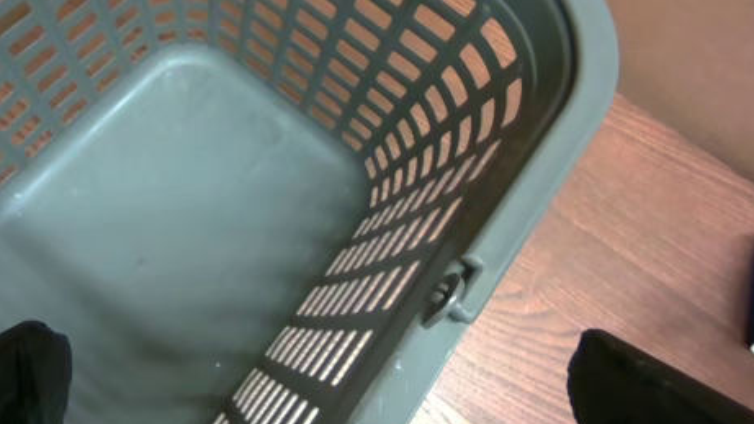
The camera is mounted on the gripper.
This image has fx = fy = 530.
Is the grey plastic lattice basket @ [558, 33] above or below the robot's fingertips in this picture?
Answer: The grey plastic lattice basket @ [558, 33] appears above the robot's fingertips in the picture.
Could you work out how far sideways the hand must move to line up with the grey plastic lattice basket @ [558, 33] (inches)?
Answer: About 4.0 inches to the right.
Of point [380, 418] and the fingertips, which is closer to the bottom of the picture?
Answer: Point [380, 418] is nearer the bottom of the picture than the fingertips.
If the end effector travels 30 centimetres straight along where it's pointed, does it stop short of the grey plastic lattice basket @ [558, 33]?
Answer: nope
